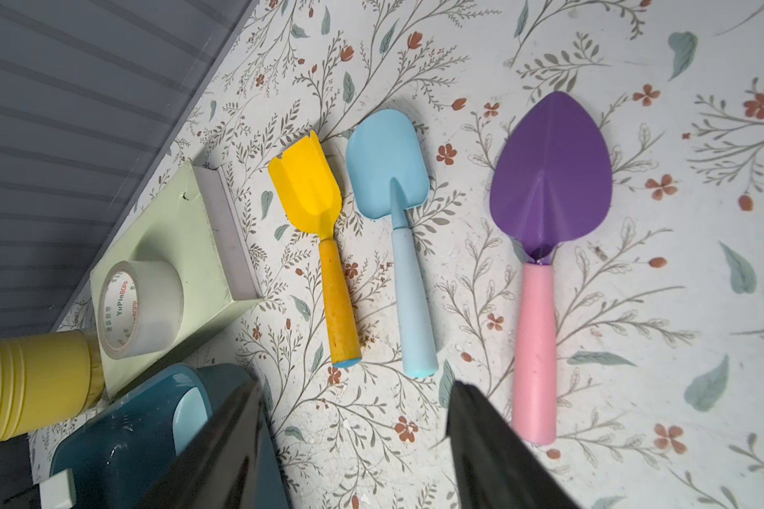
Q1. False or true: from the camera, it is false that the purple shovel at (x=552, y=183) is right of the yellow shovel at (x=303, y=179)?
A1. false

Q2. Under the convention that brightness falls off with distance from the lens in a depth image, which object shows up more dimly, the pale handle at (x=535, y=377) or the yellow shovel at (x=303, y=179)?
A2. the yellow shovel

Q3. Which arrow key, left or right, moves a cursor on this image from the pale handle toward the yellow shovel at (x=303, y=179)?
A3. left

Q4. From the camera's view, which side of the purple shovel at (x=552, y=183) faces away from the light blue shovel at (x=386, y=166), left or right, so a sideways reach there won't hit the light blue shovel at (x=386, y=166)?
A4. right

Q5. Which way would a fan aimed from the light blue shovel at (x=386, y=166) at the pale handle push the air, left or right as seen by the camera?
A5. right

